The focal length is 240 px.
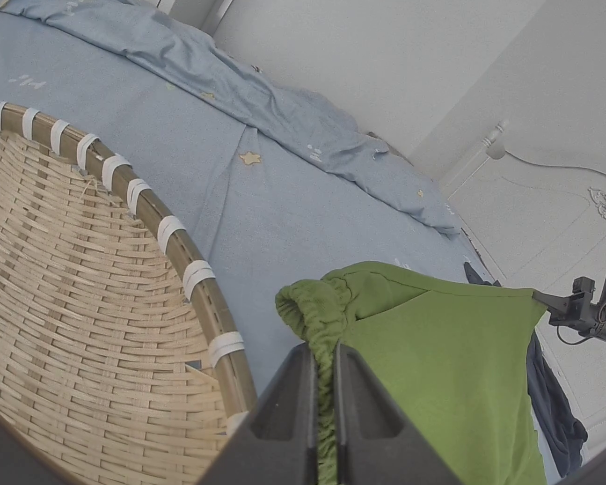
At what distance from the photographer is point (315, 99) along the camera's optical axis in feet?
2.060

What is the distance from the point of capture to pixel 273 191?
0.315m

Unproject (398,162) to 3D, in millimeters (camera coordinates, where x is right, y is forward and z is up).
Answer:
(311, 724, 259)

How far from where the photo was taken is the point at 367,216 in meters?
0.447

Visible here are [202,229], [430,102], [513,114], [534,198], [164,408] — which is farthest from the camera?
[430,102]

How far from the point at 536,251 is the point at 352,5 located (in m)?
1.519

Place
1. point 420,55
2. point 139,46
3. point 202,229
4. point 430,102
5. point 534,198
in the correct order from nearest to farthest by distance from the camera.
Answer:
1. point 202,229
2. point 139,46
3. point 534,198
4. point 420,55
5. point 430,102

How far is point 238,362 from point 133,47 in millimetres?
527

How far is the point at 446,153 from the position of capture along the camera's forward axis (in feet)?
4.338

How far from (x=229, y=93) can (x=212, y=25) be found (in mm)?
1086

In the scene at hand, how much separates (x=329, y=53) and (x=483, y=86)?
1053 millimetres

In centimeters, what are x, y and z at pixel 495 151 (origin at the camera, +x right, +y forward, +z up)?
(98.2, 96.0, 45.2)

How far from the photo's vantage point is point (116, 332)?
0.103 m

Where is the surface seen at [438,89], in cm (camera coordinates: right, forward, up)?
(90.5, 129.1, 102.3)

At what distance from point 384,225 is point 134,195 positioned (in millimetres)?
441

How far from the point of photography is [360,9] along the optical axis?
0.956 metres

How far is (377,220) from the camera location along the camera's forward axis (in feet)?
1.535

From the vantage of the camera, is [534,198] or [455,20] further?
[455,20]

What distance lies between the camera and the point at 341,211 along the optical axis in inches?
15.58

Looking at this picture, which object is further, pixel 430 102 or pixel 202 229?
pixel 430 102

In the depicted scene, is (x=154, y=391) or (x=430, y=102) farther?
(x=430, y=102)

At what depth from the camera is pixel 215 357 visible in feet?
0.240

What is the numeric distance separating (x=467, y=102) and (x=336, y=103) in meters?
0.913
